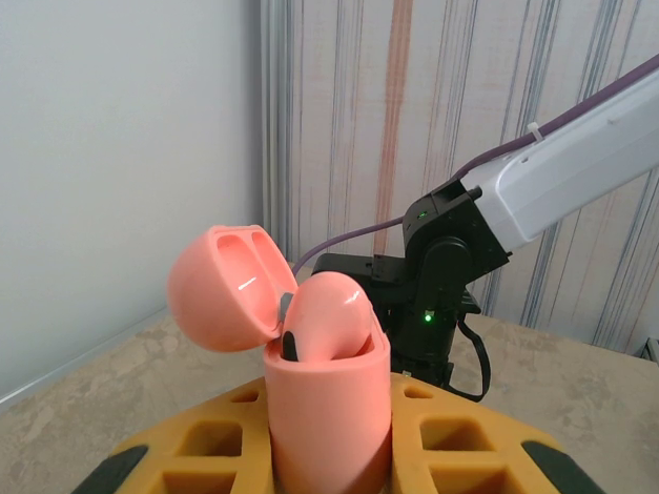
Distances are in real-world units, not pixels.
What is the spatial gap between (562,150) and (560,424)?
37.0 centimetres

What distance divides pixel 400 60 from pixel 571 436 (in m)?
0.614

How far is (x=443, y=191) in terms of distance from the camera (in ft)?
1.102

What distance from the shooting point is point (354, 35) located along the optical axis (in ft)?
2.405

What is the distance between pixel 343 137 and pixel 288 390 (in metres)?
0.779

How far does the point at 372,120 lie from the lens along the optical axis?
76.6cm

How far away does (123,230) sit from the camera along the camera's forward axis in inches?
26.40

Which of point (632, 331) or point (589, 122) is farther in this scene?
point (632, 331)

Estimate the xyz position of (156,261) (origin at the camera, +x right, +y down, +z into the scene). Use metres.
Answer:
(-0.318, 0.026, 0.747)

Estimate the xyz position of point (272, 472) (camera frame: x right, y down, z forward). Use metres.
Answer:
(-0.009, 0.037, 0.066)

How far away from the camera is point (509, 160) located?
29.5 cm

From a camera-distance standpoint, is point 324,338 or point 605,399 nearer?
point 324,338

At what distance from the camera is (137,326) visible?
633 mm

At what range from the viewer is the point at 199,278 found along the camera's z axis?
65 millimetres

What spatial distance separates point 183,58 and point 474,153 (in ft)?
1.721

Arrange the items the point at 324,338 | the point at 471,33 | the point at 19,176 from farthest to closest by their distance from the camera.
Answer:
the point at 471,33 → the point at 19,176 → the point at 324,338

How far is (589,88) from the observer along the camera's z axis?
60.2 cm

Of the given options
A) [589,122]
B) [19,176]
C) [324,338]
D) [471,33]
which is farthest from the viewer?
[471,33]

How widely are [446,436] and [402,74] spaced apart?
736 millimetres

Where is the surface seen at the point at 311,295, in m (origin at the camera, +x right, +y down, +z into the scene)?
(-0.003, 0.008, 0.069)

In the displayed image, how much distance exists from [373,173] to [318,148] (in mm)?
127

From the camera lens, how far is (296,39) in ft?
2.566

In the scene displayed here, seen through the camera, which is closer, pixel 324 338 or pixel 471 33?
pixel 324 338
